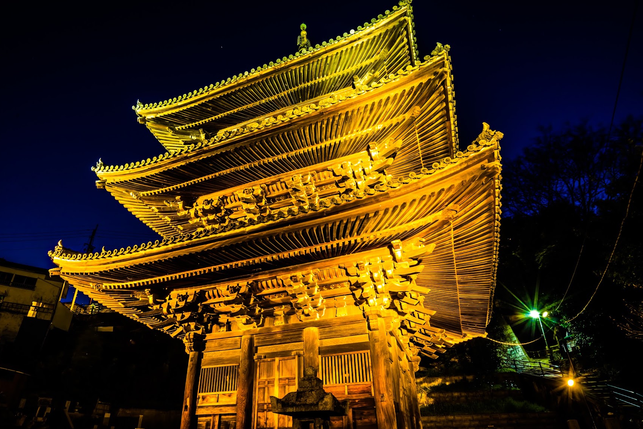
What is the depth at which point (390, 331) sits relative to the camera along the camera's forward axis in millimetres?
8502

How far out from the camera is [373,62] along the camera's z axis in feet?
41.8

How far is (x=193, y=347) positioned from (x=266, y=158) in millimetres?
5762

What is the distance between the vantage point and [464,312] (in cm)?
1125

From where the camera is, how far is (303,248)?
8082 mm

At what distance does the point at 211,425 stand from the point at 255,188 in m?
6.58

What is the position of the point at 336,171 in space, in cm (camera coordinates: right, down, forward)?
(43, -129, 1100)

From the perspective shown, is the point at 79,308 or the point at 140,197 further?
the point at 79,308

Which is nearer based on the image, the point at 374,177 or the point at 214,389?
the point at 214,389

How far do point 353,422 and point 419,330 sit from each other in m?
4.64

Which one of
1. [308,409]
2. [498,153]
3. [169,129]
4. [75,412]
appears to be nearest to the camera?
[308,409]

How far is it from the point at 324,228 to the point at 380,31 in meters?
7.60

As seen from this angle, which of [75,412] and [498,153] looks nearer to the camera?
[498,153]

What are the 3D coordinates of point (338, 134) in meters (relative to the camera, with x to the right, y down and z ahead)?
(0.46, -2.31, 10.72)

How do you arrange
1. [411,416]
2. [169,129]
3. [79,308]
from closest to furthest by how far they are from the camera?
[411,416], [169,129], [79,308]

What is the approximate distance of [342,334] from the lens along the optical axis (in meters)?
8.29

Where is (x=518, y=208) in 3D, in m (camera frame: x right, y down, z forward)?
(17.34, -0.45, 33.64)

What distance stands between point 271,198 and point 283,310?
3749mm

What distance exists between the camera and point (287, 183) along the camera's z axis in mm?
11252

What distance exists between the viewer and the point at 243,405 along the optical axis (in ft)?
26.6

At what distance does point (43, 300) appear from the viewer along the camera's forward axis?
33.7 m

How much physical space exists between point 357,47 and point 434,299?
8376 mm

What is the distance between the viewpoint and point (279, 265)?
849 centimetres
